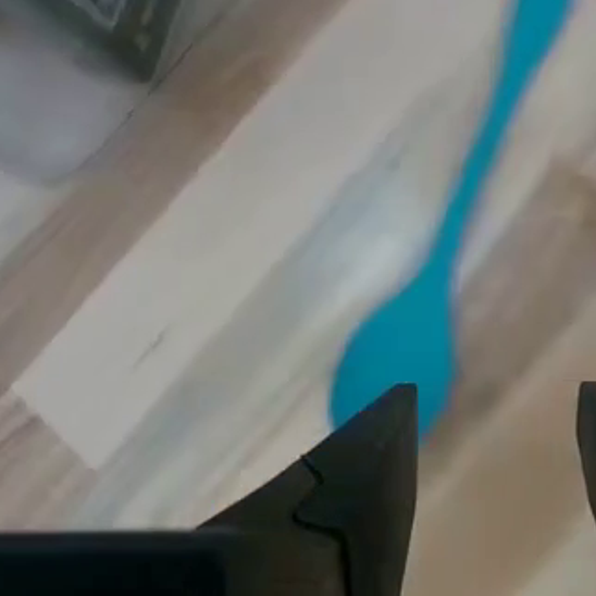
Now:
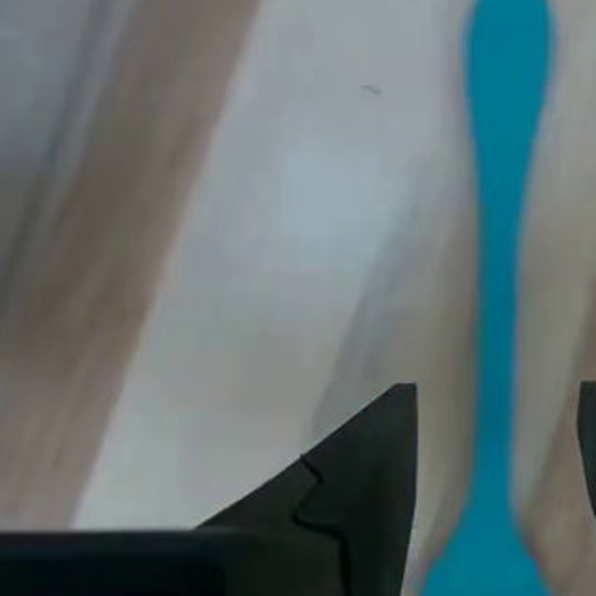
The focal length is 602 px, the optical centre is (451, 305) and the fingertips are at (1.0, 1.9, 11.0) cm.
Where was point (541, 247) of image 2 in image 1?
[526, 121]
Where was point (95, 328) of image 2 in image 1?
[235, 87]
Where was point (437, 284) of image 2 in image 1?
[453, 125]
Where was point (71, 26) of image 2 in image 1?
out of view
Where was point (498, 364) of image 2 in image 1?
[474, 186]
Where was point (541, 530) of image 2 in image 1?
[467, 306]
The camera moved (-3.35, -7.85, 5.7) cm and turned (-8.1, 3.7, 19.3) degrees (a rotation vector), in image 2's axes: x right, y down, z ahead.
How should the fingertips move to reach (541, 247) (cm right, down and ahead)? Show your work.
Same point in image 1: (526, 121)
Lens distortion: small
Corrected for the turn = (526, 121) rotated by (8.1, -3.7, -19.3) degrees = (407, 16)
Parallax in y = 16 - 247 = -231 px
Pixels from centre = 16 - 305 = -289 px
Depth = (focal length * move down - pixels from centre * move ahead) / parallax = (602 * (-7.85) - (-289) * 5.7) / (-231) = (-4725.7 - (-1647.3)) / (-231) = -3078.4 / (-231) = 13.3 cm
Right of the camera = (x - centre x) * depth / focal length = (541 - 451) * 13.3 / 602 = 2.0 cm
Down from the camera = (y - centre y) * depth / focal length = (247 - 305) * 13.3 / 602 = -1.3 cm
From the fingertips = (right, down, depth) - fingertips = (2.0, -1.3, 13.3) - (1.0, 1.9, 11.0) = (1.0, -3.2, 2.3) cm
Between the fingers? no
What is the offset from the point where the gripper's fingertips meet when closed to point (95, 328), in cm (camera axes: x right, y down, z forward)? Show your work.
Same point in image 1: (235, 87)
Lens distortion: small
Corrected for the turn = (235, 87) rotated by (8.1, -3.7, -19.3) degrees = (96, 79)
Parallax in y = 79 - 328 = -249 px
Pixels from centre = 79 - 305 = -226 px
Depth = (focal length * move down - pixels from centre * move ahead) / parallax = (602 * (-7.85) - (-226) * 5.7) / (-249) = (-4725.7 - (-1288.2)) / (-249) = -3437.5 / (-249) = 13.8 cm
Right of the camera = (x - centre x) * depth / focal length = (95 - 451) * 13.8 / 602 = -8.2 cm
Down from the camera = (y - centre y) * depth / focal length = (328 - 305) * 13.8 / 602 = 0.5 cm
From the fingertips = (right, down, depth) - fingertips = (-8.2, 0.5, 13.8) - (1.0, 1.9, 11.0) = (-9.2, -1.4, 2.8) cm
Between the fingers? no
